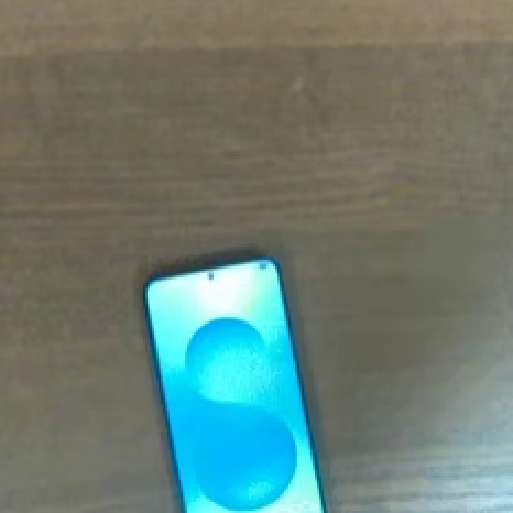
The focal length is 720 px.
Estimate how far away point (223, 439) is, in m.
0.38
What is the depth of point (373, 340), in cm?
40.3
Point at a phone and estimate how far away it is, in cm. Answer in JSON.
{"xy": [216, 304], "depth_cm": 38.4}
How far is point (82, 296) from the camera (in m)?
0.38
